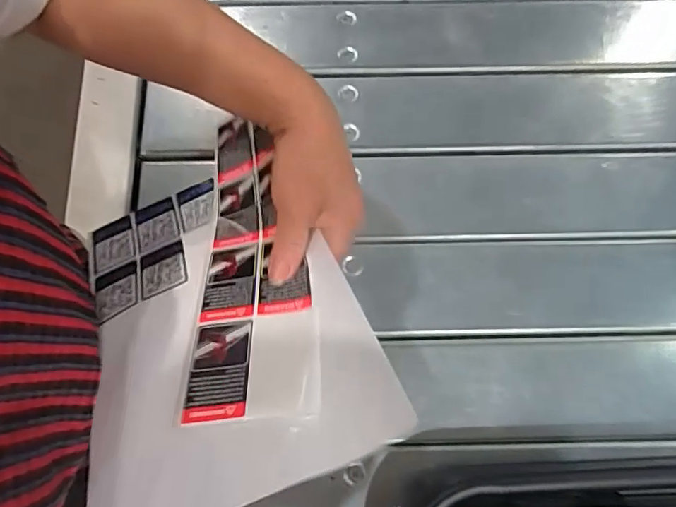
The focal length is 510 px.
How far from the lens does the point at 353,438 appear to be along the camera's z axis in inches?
9.79

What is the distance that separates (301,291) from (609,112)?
0.459 m

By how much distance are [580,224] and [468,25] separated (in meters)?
0.270

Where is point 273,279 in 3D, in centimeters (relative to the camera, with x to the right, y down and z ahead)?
(-4.1, 1.7, 32.9)

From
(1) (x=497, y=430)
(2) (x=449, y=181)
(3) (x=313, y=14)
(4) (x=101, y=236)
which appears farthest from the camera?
(3) (x=313, y=14)

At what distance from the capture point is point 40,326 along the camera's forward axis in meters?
0.257

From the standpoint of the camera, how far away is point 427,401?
49.2 centimetres

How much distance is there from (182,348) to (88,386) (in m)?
0.062

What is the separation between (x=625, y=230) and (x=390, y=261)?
255mm

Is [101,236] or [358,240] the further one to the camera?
[358,240]

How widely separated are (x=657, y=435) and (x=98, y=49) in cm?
57.0

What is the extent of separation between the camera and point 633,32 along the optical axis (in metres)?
0.609

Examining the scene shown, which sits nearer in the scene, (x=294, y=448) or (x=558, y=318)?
(x=294, y=448)

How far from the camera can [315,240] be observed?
332mm

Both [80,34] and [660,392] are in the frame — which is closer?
[80,34]

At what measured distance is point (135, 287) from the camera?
14.38 inches

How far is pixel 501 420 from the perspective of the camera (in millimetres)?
490

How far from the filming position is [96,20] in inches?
11.86

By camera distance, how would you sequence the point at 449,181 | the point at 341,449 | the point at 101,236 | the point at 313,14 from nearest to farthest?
the point at 341,449
the point at 101,236
the point at 449,181
the point at 313,14

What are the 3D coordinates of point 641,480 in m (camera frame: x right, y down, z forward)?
(0.252, 0.189, 0.425)

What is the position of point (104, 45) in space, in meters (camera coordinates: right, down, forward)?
(-0.145, -0.129, 0.316)

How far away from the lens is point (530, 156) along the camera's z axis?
567mm

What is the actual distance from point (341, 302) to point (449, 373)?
0.805 ft
